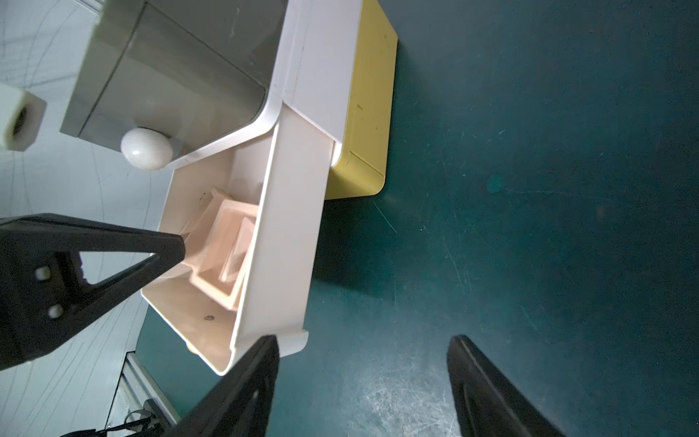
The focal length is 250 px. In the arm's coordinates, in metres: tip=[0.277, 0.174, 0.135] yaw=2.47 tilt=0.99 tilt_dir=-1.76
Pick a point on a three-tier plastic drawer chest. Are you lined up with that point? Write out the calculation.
Three-tier plastic drawer chest: pixel (314, 94)
Going straight down, the gripper lands at: (455, 337)
Error right in the image ≈ -0.049 m
Error up in the image ≈ 0.156 m
Image right, in the arm's axes = (cos(yaw), sin(yaw)) = (cos(2.47), sin(2.47)) = (-0.783, 0.622)
Image up, in the arm's axes = (-sin(yaw), cos(yaw)) = (-0.622, -0.783)
Move = error right × image right + error up × image up = -0.049 × (-0.783, 0.622) + 0.156 × (-0.622, -0.783) = (-0.059, -0.153) m
Target = tip + move = (0.277, 0.174) + (-0.059, -0.153) = (0.218, 0.021) m
Distance to move = √((-0.059)² + (-0.153)²) = 0.164 m
Lined up (within 0.02 m)? 0.164 ≥ 0.02, so no
